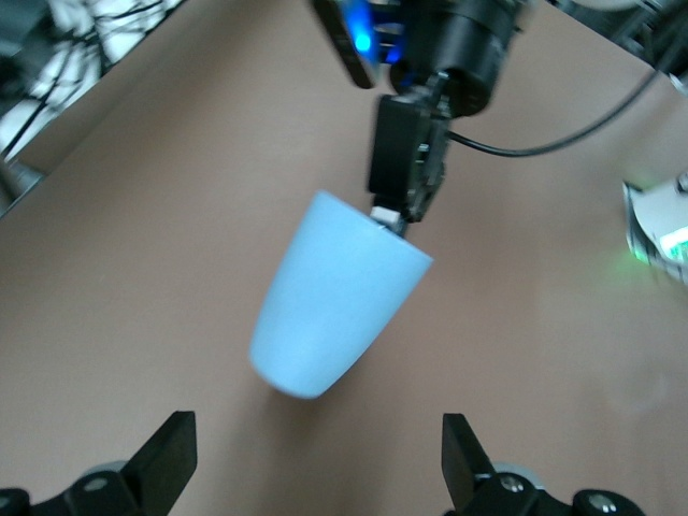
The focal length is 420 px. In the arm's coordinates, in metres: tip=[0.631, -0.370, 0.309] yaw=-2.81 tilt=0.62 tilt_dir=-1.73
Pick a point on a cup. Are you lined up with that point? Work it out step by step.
Cup: at (347, 273)
Where the gripper would land if it went straight down: (244, 448)
Error right in the picture: about 0.029 m
Error up in the picture: about 0.090 m
Picture right, in the arm's axes = (cos(yaw), sin(yaw)) = (cos(-2.81), sin(-2.81)) = (-0.946, -0.326)
Picture up, in the arm's axes = (-sin(yaw), cos(yaw)) = (0.326, -0.946)
Move = error right * picture right + error up * picture up = 0.029 * (-0.946, -0.326) + 0.090 * (0.326, -0.946) = (0.002, -0.095) m
Goal = tip + move = (0.631, -0.370) + (0.002, -0.095) = (0.633, -0.465) m
Length of the move = sqrt(0.002^2 + (-0.095)^2) = 0.095 m
Lined up (within 0.02 m)? 0.095 >= 0.02, so no
